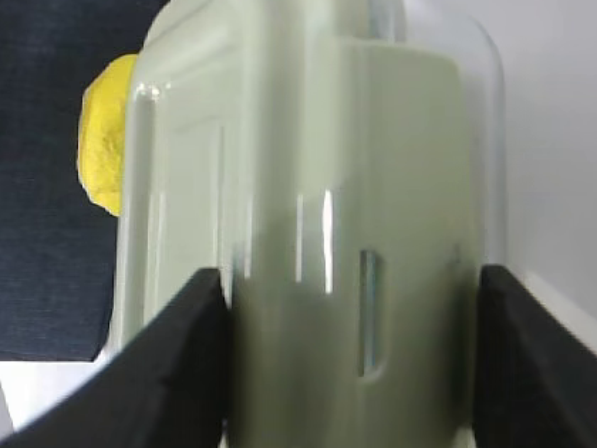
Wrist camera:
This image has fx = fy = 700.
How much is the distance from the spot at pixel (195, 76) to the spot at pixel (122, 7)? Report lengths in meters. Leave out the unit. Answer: 0.20
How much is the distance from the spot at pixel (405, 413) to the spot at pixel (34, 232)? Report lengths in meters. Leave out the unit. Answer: 0.28
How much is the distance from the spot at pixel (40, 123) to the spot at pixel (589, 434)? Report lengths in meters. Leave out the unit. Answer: 0.30
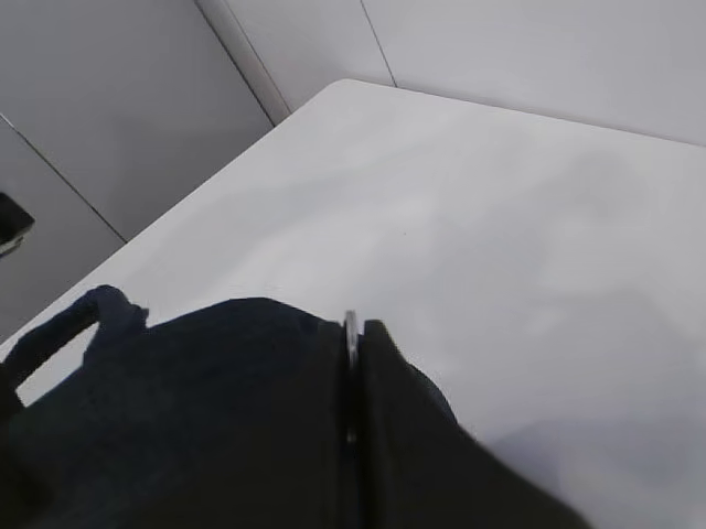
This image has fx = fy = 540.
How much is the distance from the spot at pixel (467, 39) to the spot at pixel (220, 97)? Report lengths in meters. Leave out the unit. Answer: 0.70
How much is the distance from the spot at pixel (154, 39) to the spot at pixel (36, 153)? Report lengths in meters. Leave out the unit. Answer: 0.29
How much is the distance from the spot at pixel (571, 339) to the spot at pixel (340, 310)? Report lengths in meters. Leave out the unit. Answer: 0.19
